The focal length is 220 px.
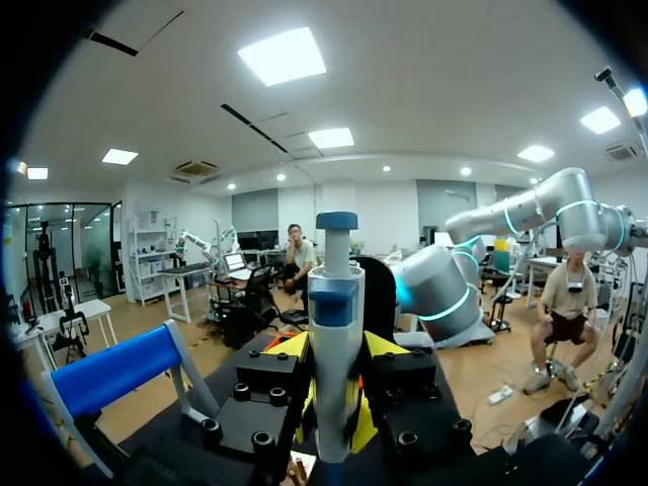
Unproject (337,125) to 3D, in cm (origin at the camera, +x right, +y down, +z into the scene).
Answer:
(4.8, -173.7, 254.7)

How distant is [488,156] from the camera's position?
3.050m

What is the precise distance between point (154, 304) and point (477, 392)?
16.276 ft

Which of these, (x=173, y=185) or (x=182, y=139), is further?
(x=173, y=185)

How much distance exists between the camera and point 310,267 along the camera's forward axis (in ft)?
8.758

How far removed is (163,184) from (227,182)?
1631 millimetres

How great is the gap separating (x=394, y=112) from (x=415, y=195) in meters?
3.193

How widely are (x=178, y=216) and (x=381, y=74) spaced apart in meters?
5.026

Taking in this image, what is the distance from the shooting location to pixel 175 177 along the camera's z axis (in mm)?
3461

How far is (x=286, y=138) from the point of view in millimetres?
2854

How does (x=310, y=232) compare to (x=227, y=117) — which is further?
(x=310, y=232)

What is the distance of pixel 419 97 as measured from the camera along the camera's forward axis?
1761 millimetres

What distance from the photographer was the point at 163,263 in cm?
354.6

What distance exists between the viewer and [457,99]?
163.3 centimetres

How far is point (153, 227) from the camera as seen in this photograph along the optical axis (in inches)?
131.29

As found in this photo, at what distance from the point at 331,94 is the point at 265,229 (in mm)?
4587

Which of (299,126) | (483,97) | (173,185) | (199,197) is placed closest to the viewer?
(483,97)

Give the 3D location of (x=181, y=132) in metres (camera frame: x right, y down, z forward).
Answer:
(-1.958, -1.557, 1.911)

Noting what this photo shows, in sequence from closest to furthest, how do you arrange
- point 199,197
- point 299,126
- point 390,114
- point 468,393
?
point 468,393 → point 390,114 → point 299,126 → point 199,197

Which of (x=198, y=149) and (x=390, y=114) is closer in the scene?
(x=390, y=114)

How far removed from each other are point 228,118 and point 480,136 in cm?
353.4

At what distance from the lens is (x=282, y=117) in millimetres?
2233

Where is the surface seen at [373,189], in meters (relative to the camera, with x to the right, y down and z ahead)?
(0.983, -1.597, 5.208)
